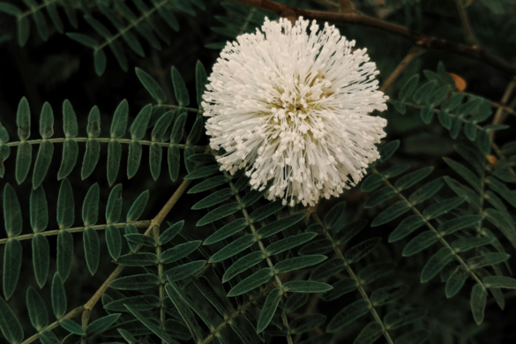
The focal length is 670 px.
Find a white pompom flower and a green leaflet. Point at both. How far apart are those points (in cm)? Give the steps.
White pompom flower: at (295, 111), depth ~ 9.4 cm
Green leaflet: at (11, 266), depth ~ 9.1 cm
Gap in the image plane ~ 4.4 cm
Depth gap = 9.4 - 9.1 = 0.3 cm
Total distance = sqrt(gap in the image plane**2 + depth gap**2) = sqrt(4.4**2 + 0.3**2) = 4.4 cm
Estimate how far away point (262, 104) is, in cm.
9.4
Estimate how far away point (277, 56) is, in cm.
9.5
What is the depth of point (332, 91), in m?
0.097
